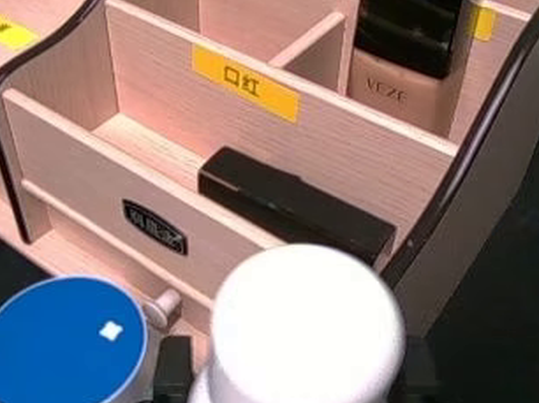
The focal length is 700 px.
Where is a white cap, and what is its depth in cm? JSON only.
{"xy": [307, 324], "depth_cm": 12.0}
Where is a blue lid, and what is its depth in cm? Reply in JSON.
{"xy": [64, 342], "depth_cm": 22.2}
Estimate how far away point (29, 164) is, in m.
0.281
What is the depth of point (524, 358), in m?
0.283
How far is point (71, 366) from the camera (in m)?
0.215
